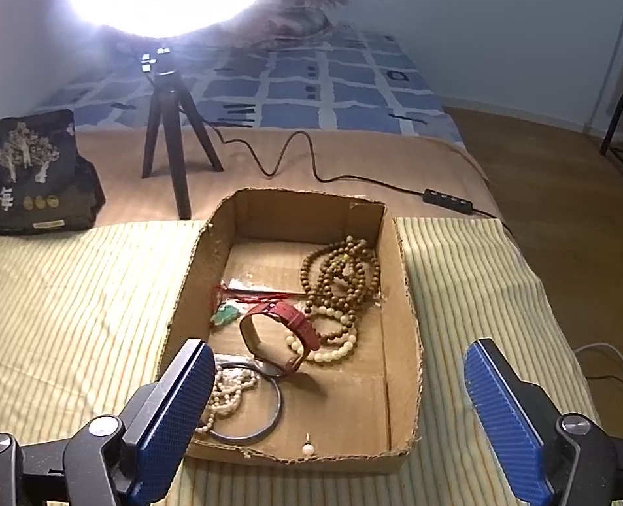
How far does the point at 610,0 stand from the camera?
1.189 m

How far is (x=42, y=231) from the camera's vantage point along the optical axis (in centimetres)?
42.3

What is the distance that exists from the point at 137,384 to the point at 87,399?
4.8 cm

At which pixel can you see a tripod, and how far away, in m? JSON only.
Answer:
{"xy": [172, 143], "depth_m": 0.439}

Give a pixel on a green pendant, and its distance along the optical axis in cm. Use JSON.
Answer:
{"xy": [225, 316], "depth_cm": 35.1}

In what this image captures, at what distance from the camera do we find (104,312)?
349 mm

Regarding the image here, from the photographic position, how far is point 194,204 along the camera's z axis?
492mm

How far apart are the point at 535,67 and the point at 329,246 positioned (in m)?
1.703

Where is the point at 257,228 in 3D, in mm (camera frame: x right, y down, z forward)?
(-57, -26, 423)

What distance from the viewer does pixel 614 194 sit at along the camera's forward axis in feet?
4.049

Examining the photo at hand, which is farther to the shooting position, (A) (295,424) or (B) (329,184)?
(B) (329,184)

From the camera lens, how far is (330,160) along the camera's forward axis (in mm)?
581

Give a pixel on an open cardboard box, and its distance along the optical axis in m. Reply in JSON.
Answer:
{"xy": [401, 326], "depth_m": 0.310}

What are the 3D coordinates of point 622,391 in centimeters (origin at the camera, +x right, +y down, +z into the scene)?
(65.4, 30.8, 63.0)

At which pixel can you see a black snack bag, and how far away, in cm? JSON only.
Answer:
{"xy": [15, 176], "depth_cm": 38.4}

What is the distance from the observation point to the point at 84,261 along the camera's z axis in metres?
0.395

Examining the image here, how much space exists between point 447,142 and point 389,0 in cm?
110.2

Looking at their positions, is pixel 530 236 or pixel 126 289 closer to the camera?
pixel 126 289

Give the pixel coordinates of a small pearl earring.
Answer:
(307, 448)

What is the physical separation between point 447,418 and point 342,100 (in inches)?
26.81

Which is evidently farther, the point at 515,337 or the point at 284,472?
the point at 515,337

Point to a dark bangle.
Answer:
(257, 427)

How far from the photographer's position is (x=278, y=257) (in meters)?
0.408
